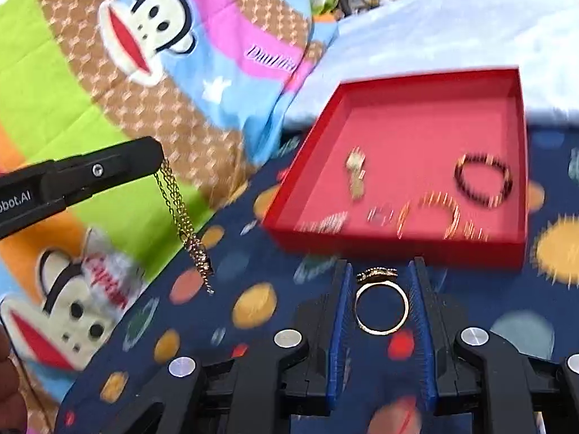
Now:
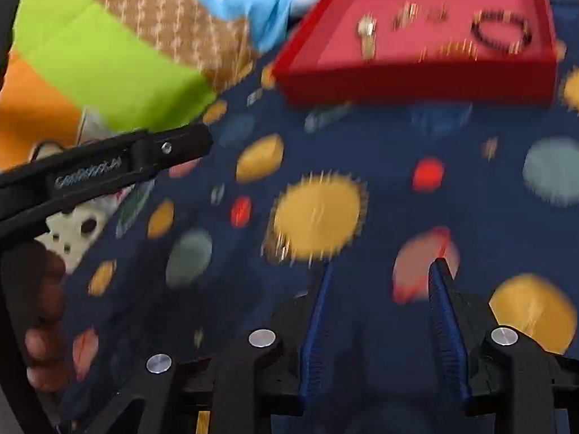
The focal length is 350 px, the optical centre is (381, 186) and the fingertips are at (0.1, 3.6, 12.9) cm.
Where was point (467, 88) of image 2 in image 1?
[443, 257]
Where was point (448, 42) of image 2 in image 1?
[430, 193]
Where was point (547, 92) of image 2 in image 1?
[518, 261]
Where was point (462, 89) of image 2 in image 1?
[439, 257]
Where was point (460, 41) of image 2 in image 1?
[442, 194]
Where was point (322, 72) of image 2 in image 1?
[307, 233]
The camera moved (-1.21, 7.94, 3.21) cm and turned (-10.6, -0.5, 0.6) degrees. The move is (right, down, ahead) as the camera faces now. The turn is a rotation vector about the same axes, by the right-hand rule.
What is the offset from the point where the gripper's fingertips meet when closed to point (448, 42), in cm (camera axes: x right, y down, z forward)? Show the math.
In image 1: (430, 193)
Lens distortion: too large to triangulate
Estimated depth: about 31.5 cm
Right of the camera: about 6.5 cm
Down from the camera: about -14.0 cm
Offset = (right, down, depth) - fingertips = (6.5, -14.0, 31.5) - (0.1, 3.6, 12.9) = (6.4, -17.6, 18.6) cm
If I closed now, would that point be between the fingertips? no
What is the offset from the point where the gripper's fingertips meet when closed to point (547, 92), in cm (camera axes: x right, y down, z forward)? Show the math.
In image 1: (518, 261)
Lens distortion: too large to triangulate
Estimated depth: about 22.9 cm
Right of the camera: about 12.2 cm
Down from the camera: about -6.9 cm
Offset = (right, down, depth) - fingertips = (12.2, -6.9, 22.9) - (0.1, 3.6, 12.9) = (12.1, -10.5, 10.0) cm
If I closed now, would that point be between the fingertips? no
